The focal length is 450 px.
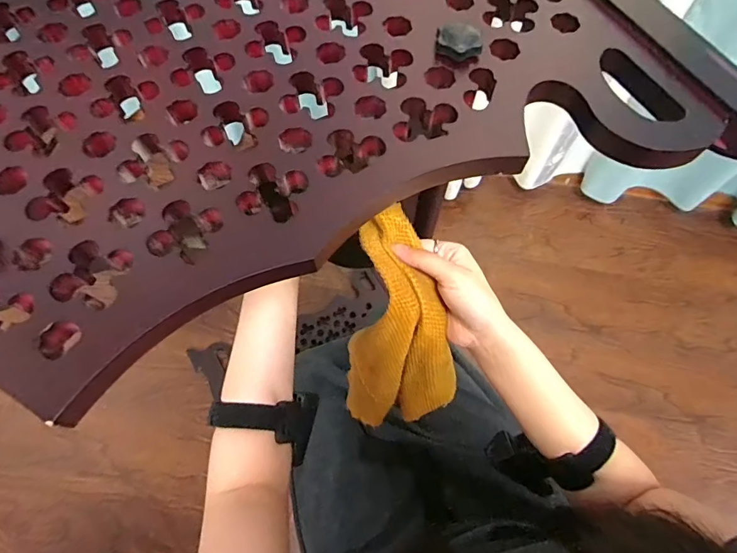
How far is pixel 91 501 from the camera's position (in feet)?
3.460

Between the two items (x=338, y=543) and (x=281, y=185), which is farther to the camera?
(x=338, y=543)

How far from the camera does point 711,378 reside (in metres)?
1.128

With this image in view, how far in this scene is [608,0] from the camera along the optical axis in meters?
0.301

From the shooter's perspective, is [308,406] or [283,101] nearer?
[283,101]

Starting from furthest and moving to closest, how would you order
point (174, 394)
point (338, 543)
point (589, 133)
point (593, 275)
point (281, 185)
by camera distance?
1. point (593, 275)
2. point (174, 394)
3. point (338, 543)
4. point (589, 133)
5. point (281, 185)

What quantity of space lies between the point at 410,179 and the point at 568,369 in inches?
42.90

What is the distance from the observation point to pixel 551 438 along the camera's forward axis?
0.384 m

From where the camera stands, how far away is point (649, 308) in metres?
1.239

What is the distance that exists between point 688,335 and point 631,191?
0.439 metres

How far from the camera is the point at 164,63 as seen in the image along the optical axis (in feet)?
0.915

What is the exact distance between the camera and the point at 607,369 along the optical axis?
1159 millimetres

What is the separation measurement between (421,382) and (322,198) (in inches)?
9.68

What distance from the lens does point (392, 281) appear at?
35.9 cm

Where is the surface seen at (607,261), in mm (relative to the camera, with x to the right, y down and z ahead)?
(686, -42, 1276)

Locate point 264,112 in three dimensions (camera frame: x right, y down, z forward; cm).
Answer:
(-6.2, -9.8, 26.6)

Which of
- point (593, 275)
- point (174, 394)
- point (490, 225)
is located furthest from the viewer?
point (490, 225)

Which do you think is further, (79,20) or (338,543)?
(338,543)

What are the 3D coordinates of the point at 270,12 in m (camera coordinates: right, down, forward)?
(-0.066, -0.178, 0.300)

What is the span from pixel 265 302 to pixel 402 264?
0.127 meters

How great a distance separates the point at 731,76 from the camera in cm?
27.6

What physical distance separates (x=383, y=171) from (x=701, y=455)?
1.236m

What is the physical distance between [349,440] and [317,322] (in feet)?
1.966
